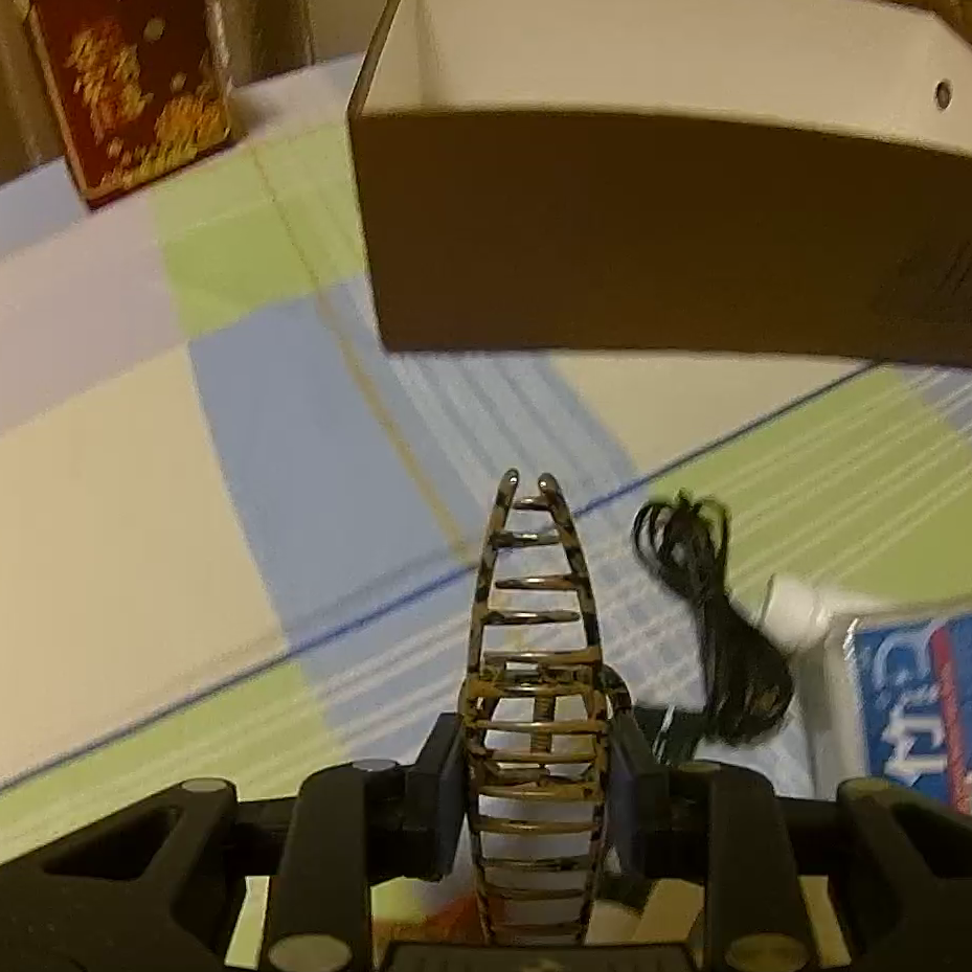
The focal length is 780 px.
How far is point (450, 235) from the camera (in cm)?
27.4
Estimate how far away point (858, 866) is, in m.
0.081
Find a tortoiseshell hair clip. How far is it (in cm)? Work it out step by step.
Position in the image: (537, 672)
Endpoints: (460, 699), (610, 720)
Size in the image = sqrt((610 - 460)**2 + (720 - 699)**2) = 151 px
Actual size ~ 2.7 cm
Distance from the camera = focal length * actual size / size in the image = 780 * 2.7 / 151 = 13.9 cm
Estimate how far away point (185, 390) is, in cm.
31.5
